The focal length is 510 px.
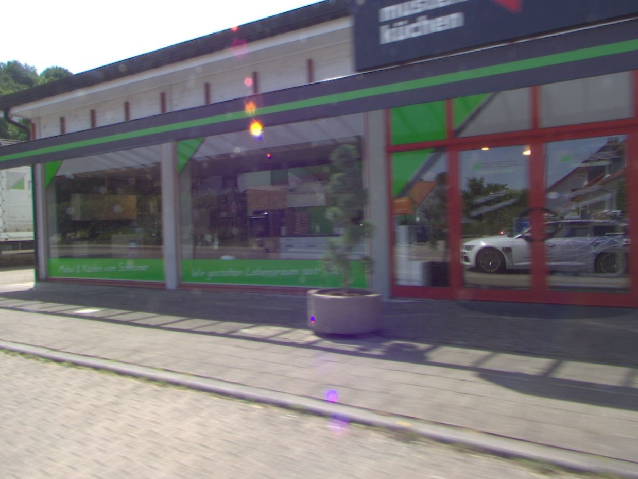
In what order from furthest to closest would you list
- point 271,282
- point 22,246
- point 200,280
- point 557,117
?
1. point 22,246
2. point 200,280
3. point 271,282
4. point 557,117

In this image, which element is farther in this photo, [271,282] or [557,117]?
[271,282]

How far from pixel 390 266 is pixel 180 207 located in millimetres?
4495

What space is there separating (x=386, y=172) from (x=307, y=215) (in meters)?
3.67

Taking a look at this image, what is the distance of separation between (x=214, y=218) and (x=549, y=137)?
29.5 feet

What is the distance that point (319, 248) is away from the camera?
34.2ft

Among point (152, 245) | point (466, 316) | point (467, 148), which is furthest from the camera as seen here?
point (152, 245)

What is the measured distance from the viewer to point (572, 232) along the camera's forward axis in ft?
35.4

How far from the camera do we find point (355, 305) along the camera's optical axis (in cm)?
558

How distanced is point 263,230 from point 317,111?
18.8 ft

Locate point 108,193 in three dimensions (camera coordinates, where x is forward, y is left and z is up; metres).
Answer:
(13.70, 5.85, 1.24)

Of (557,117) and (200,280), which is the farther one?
(200,280)

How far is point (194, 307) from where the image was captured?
25.6 ft

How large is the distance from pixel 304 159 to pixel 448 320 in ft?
19.7

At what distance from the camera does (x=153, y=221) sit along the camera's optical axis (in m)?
15.0

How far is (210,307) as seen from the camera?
7924 mm

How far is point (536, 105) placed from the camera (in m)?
6.90

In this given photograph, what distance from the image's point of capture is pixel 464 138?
24.1 feet

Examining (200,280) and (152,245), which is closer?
(200,280)

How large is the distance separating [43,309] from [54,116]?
6.04 metres

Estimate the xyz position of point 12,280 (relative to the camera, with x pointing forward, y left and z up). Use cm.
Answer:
(1252, 788, -101)

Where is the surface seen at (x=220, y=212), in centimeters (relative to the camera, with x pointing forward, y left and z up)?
(1395, 275, 72)

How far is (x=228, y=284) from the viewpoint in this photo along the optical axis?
9.50 m
